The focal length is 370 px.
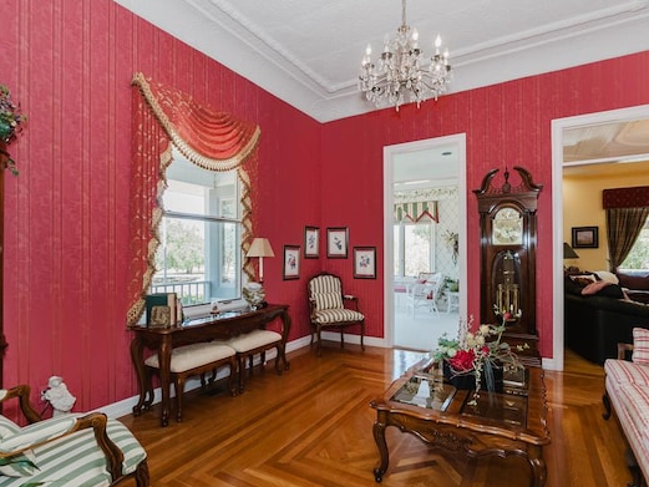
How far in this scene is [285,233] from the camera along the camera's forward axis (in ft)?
17.3

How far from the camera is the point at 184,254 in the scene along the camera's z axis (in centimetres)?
411

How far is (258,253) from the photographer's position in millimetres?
4479

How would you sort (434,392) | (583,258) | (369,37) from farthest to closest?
(583,258) > (369,37) > (434,392)

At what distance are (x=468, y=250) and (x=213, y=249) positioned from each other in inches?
128

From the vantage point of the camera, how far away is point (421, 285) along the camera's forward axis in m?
8.91

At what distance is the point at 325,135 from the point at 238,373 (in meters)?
3.91

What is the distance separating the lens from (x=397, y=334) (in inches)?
250

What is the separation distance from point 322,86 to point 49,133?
141 inches

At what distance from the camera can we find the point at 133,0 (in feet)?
11.1

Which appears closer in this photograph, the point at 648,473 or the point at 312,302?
the point at 648,473

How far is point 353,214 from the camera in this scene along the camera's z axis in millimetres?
5777

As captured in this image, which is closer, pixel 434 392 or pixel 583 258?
pixel 434 392

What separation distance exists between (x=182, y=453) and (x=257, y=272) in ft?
7.76

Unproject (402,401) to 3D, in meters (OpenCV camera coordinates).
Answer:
(0.50, 1.01, 2.33)

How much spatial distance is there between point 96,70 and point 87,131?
0.52 metres

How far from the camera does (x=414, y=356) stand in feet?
16.3

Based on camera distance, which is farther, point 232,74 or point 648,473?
point 232,74

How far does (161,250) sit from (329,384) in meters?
2.23

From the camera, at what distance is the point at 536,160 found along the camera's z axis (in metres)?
4.42

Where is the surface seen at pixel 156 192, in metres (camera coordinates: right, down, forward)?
(-1.59, -0.49, 3.61)

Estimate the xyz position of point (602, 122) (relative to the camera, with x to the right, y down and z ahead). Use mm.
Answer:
(3176, -1379, 4087)

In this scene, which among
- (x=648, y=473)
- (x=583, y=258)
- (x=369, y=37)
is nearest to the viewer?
(x=648, y=473)
